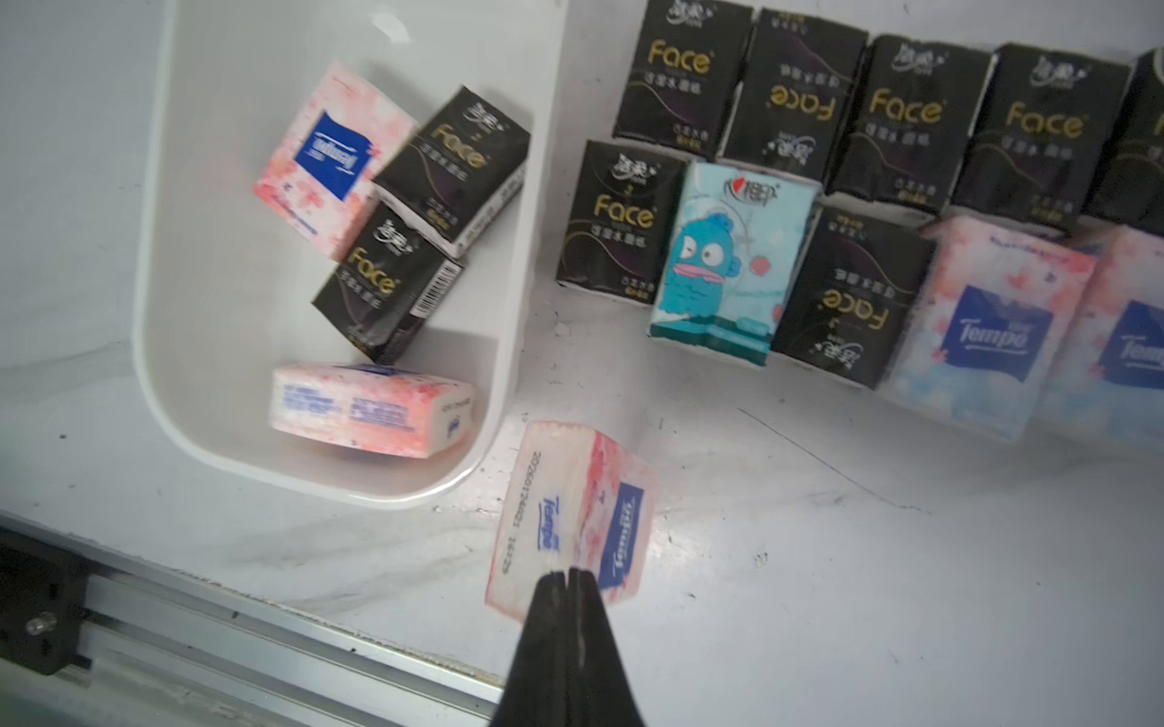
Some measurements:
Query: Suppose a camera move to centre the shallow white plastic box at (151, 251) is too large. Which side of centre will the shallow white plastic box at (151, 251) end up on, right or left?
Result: right
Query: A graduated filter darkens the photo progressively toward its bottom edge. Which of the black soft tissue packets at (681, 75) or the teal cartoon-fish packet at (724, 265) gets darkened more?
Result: the teal cartoon-fish packet
